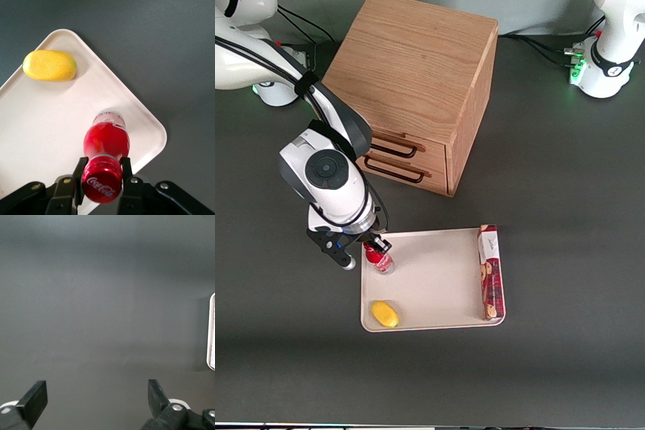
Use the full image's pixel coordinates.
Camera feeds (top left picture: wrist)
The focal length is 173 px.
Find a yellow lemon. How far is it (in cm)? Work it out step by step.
Pixel: (50, 66)
Opposite edges: (22, 63), (76, 67)
Apparent size = √((76 − 22)² + (67 − 63)²) = 54 px
Actual size ≈ 8.0 cm
Distance from the camera = focal length × actual size ÷ apparent size = 173 × 8.0 ÷ 54 = 25.6 cm
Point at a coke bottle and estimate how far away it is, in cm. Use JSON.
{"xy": [106, 154], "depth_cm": 12.5}
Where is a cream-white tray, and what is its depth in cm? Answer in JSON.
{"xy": [36, 130], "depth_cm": 30.8}
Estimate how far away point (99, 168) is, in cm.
11.1
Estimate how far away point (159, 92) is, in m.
0.288
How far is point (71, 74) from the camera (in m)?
0.269
